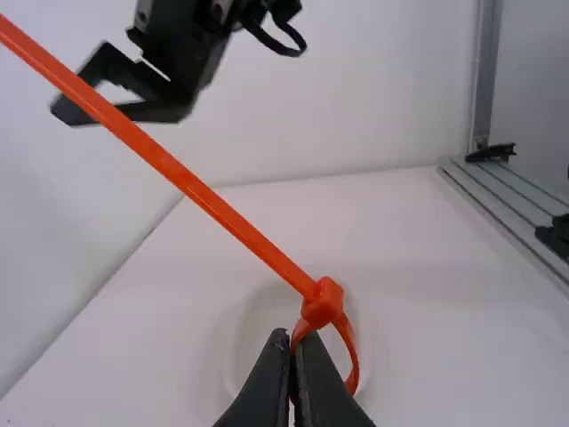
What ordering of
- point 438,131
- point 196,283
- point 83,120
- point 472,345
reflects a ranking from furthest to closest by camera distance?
point 438,131 > point 196,283 > point 472,345 > point 83,120

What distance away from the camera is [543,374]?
331mm

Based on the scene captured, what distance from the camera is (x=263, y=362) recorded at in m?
0.071

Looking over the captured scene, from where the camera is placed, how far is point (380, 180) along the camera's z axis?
0.862 m

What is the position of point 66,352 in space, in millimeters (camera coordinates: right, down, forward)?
(-295, 177, 449)

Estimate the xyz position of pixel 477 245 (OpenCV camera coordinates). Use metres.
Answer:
(0.295, 0.045, 0.547)

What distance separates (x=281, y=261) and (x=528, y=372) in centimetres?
36.5

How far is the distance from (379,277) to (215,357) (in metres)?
0.250

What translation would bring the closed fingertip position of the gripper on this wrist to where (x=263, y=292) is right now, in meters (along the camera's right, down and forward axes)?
(-0.038, 0.065, 0.363)

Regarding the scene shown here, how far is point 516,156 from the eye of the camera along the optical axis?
787 mm

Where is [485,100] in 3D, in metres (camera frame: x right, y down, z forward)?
(0.448, -0.268, 0.796)

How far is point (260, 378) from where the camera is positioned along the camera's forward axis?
0.212 ft

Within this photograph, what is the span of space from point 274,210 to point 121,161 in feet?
1.094

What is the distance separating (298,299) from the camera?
47.1cm

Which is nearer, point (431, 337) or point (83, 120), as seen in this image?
point (83, 120)

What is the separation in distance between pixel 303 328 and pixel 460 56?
0.900 meters

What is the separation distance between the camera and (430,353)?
37.2cm

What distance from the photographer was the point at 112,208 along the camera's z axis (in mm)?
660

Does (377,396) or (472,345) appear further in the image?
(472,345)

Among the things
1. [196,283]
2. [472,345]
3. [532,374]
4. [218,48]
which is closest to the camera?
[218,48]

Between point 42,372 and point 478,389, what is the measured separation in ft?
1.623

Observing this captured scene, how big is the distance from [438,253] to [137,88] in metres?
0.478

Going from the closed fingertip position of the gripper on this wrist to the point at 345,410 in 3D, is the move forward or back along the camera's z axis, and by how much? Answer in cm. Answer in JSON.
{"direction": "back", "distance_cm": 4.0}

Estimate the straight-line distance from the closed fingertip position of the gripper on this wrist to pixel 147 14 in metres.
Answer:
0.225

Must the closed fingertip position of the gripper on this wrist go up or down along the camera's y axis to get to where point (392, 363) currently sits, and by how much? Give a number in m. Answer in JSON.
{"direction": "down", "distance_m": 0.122}

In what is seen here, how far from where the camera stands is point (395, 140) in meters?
0.889

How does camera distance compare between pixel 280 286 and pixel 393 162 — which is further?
pixel 393 162
